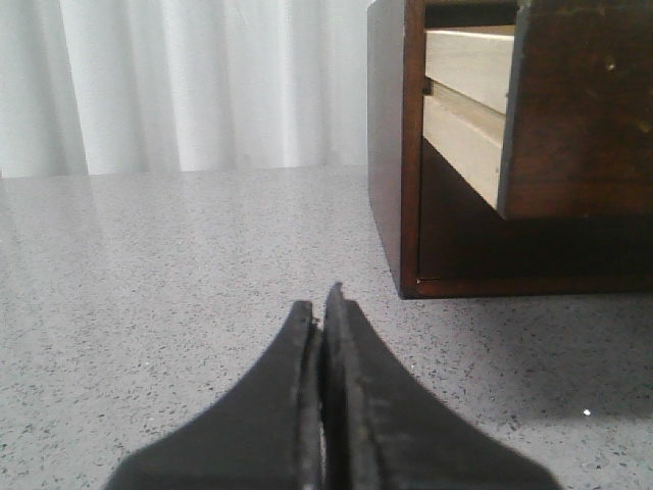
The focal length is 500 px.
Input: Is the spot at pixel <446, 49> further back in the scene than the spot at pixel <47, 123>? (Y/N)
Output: N
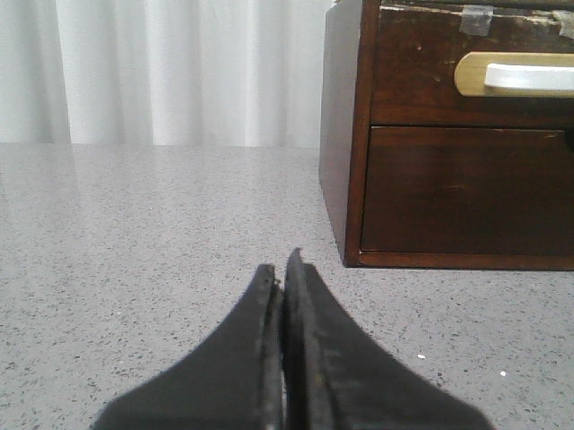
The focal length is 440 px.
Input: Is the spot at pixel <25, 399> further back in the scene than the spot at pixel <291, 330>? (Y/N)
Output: Y
